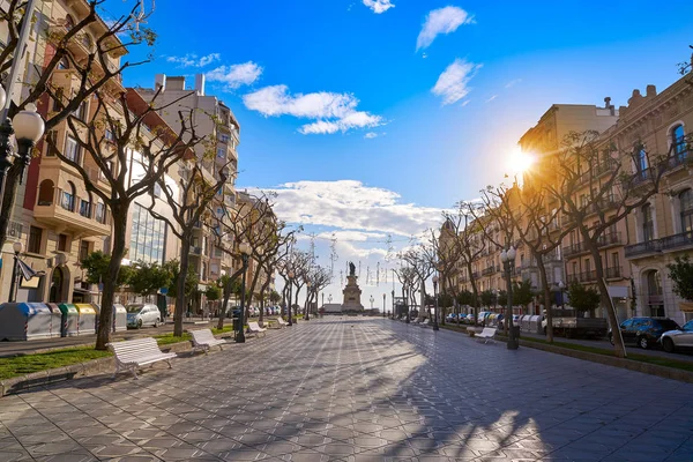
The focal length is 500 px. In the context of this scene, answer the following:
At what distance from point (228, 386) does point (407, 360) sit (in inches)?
263

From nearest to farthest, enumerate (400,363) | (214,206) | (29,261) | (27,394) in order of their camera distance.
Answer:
1. (27,394)
2. (400,363)
3. (29,261)
4. (214,206)

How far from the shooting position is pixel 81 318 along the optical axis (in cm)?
2094

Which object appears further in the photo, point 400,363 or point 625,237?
point 625,237

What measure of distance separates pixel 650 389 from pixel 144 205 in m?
40.8

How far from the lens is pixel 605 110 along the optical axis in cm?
4906

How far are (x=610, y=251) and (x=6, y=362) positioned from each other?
39.0 metres

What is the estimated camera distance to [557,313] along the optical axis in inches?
1478

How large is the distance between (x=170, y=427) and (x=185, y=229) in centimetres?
1479

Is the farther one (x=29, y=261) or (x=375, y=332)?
(x=375, y=332)

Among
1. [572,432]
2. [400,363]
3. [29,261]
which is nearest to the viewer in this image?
[572,432]

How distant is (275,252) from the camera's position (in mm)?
34625

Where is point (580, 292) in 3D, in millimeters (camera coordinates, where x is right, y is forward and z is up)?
(16195, 34438, -4279)

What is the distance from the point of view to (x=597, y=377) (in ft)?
39.1

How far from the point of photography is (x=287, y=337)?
25719 mm

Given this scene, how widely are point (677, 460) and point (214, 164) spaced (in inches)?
2388

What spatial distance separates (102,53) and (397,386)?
10490 mm

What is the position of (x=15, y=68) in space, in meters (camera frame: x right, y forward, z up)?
(-5.38, 8.09, 2.64)

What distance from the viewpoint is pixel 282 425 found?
642 cm

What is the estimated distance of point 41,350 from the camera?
13219mm

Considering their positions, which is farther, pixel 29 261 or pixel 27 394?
pixel 29 261

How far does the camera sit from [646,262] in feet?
107

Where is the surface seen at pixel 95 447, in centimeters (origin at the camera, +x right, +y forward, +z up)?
(-267, 528, -230)
